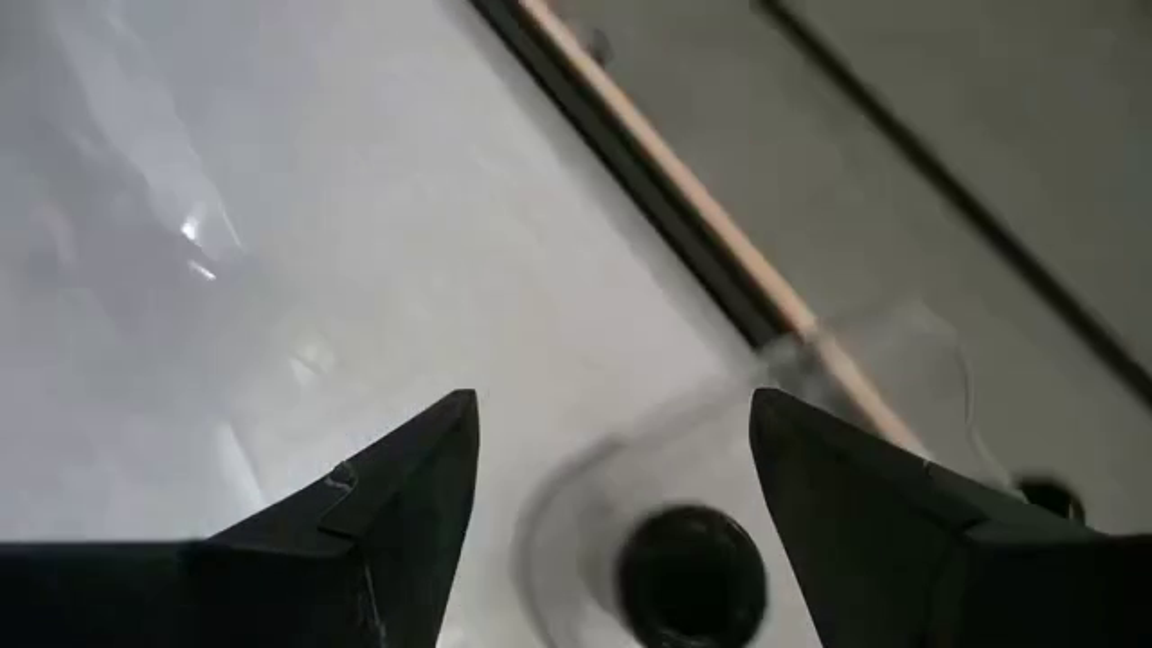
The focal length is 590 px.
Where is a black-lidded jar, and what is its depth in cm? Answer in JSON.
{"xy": [693, 575], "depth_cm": 18.5}
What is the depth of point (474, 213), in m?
0.343
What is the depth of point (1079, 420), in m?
1.210
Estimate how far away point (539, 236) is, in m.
0.342
